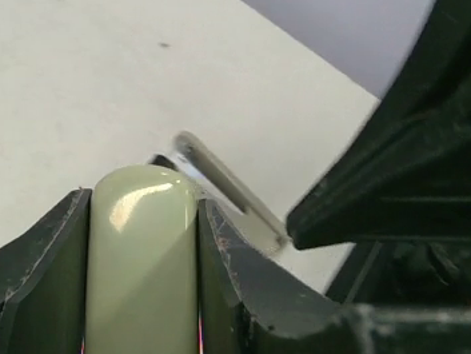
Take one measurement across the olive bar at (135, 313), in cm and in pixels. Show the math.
Physical span ≈ 2.6 cm
Edges: (86, 313), (196, 313)
Span in pixels = 196 - 86 = 110 px
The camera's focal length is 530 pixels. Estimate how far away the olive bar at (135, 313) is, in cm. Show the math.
Distance = focal length * physical span / span in pixels = 530 * 2.6 / 110 = 12.5 cm
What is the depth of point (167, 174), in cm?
13.2
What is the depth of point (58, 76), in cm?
57.4
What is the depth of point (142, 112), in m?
0.58
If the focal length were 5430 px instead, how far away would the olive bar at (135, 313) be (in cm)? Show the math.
Distance = focal length * physical span / span in pixels = 5430 * 2.6 / 110 = 128.3 cm
